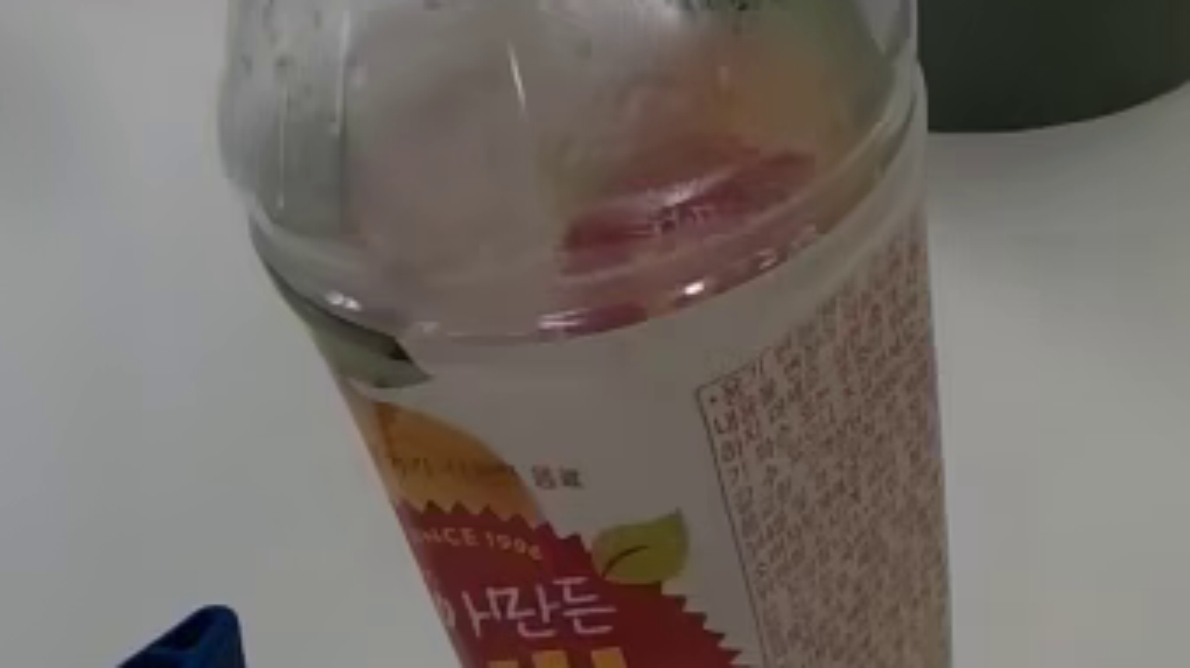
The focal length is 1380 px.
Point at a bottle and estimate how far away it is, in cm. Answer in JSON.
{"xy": [593, 145], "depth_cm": 11.1}
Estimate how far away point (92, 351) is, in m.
0.335
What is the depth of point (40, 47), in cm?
46.7
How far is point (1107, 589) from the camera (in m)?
0.251
